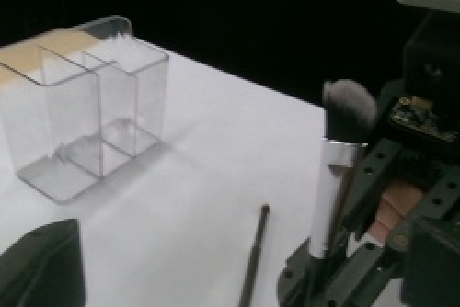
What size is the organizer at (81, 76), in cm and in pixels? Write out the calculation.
True size ≈ 13.3 cm
Opposite edges: (4, 129), (165, 90)
Apparent size = √((165 − 4)² + (129 − 90)²) = 166 px
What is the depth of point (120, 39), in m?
0.338
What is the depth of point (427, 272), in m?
0.083
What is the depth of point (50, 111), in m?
0.254
